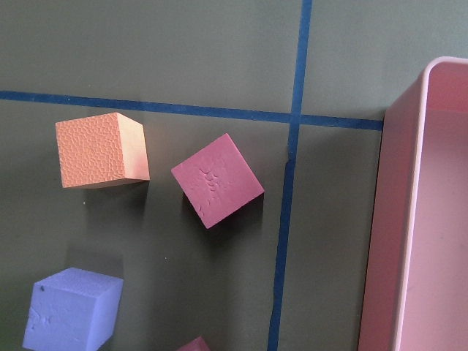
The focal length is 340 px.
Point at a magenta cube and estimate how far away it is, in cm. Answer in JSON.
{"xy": [216, 179], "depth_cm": 29.4}
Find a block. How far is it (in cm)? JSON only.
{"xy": [74, 307], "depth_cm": 30.0}
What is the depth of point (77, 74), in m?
0.369
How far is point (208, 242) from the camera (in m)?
0.351
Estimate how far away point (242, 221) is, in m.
0.348
